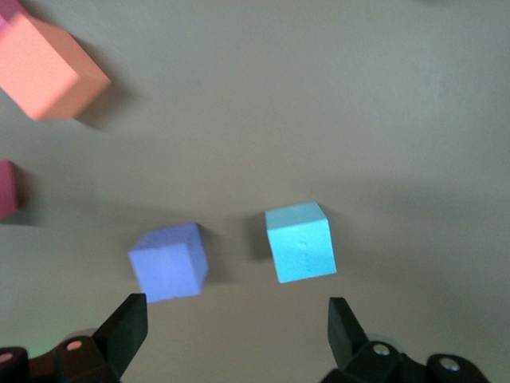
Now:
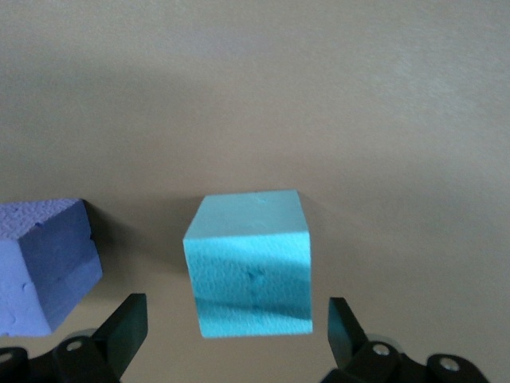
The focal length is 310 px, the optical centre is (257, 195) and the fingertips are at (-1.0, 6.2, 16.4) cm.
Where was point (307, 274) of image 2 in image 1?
[329, 240]
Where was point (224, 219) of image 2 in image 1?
[281, 219]
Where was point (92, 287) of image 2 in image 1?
[205, 274]
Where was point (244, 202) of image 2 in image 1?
[288, 211]
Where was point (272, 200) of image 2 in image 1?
[303, 208]
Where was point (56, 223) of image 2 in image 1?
[192, 235]
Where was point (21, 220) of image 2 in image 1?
[172, 236]
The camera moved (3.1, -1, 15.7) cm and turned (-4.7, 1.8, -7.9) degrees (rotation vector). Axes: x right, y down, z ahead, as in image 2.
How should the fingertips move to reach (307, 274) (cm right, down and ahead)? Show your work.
Same point in image 1: (329, 240)
Lens distortion: small
Corrected for the turn = (329, 240) rotated by (4.7, -1.8, 7.9) degrees = (313, 223)
Shift in y = 223 - 274 = -51 px
Pixels from centre = 223 - 195 = 28 px
Depth = (focal length * move down - pixels from centre * move ahead) / shift = (310 * (-1) - 28 * 15.7) / (-51) = (-310 - 439.6) / (-51) = -749.6 / (-51) = 14.7 cm
Right of the camera = (x - centre x) * depth / focal length = (307 - 257) * 14.7 / 310 = 2.4 cm
Down from the camera = (y - centre y) * depth / focal length = (274 - 195) * 14.7 / 310 = 3.7 cm
Offset = (right, down, depth) - fingertips = (2.4, 3.7, 14.7) - (-1.0, 6.2, 16.4) = (3.4, -2.5, -1.7) cm
Between the fingers? no
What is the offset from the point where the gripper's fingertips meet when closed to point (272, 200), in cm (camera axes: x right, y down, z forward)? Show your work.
Same point in image 1: (303, 208)
Lens distortion: small
Corrected for the turn = (303, 208) rotated by (4.7, -1.8, 7.9) degrees = (293, 188)
Shift in x = 293 - 272 = 21 px
Pixels from centre = 293 - 257 = 36 px
Depth = (focal length * move right - pixels from centre * move ahead) / shift = (310 * 3.1 - 36 * 15.7) / 21 = (961 - 565.2) / 21 = 395.8 / 21 = 18.8 cm
Right of the camera = (x - centre x) * depth / focal length = (272 - 257) * 18.8 / 310 = 0.9 cm
Down from the camera = (y - centre y) * depth / focal length = (200 - 195) * 18.8 / 310 = 0.3 cm
Offset = (right, down, depth) - fingertips = (0.9, 0.3, 18.8) - (-1.0, 6.2, 16.4) = (1.9, -5.9, 2.4) cm
Between the fingers? no
